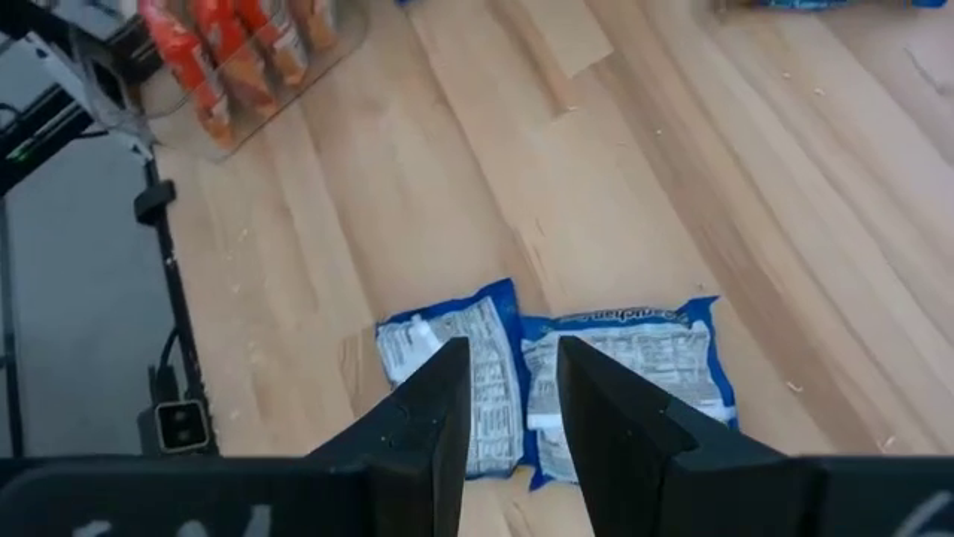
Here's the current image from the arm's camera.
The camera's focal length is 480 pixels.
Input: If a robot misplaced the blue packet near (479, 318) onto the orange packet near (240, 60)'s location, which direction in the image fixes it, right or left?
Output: right
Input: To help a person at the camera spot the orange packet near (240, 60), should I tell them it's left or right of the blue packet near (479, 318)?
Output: left
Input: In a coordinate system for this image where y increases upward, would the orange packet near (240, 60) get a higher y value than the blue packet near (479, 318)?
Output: yes
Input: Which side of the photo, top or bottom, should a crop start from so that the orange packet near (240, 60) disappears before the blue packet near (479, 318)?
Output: top
